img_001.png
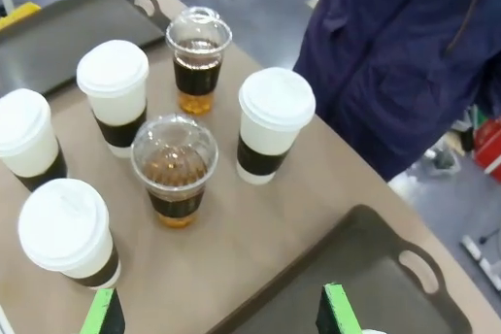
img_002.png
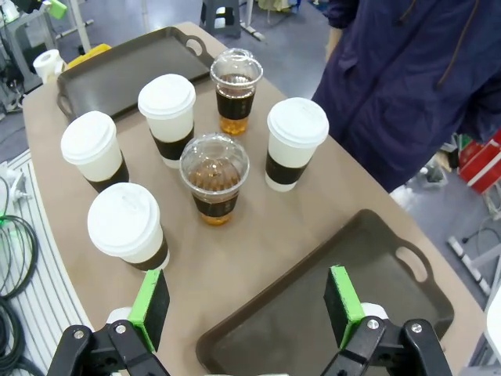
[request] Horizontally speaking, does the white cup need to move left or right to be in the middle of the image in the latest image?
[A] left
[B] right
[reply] B
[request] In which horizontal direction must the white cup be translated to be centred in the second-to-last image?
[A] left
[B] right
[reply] B
